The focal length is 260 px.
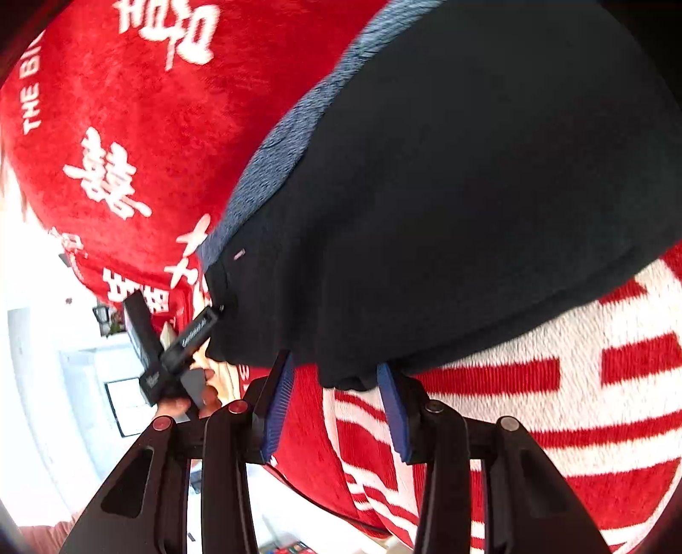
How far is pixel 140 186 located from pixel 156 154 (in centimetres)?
8.3

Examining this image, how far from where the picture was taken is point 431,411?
7.4cm

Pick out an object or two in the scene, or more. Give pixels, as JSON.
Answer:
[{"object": "red blanket", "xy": [128, 107]}, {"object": "pants", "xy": [469, 192]}]

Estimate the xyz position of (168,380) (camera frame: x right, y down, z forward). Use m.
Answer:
(-0.184, 0.101, 0.235)

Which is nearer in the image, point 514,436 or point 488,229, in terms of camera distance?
point 514,436

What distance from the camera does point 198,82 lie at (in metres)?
0.15

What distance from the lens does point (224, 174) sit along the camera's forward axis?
0.992 ft

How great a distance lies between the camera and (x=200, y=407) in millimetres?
248

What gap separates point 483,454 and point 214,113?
12.35 inches

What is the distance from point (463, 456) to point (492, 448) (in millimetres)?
18

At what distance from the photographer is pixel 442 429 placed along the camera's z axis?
0.07 m

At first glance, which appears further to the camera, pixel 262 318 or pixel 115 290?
pixel 115 290

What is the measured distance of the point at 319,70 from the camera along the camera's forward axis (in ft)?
0.56

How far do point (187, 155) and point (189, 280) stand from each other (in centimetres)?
50.9

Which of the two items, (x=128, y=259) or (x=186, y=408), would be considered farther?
(x=128, y=259)

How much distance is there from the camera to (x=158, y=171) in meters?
0.27

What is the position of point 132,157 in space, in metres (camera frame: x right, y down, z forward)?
(-0.262, -0.170, 0.231)

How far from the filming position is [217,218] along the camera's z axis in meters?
0.41
